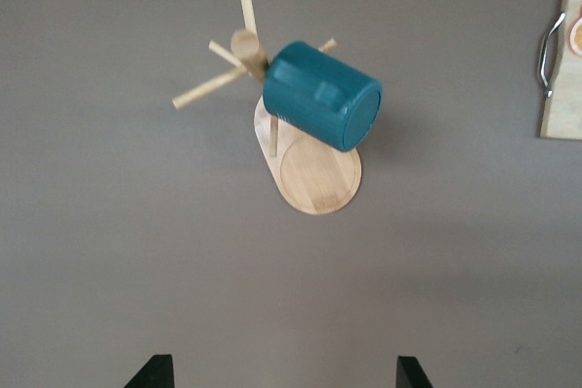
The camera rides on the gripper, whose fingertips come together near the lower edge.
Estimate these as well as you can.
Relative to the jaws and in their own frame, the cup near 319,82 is 0.02 meters right, 0.18 meters up and 0.19 meters forward.
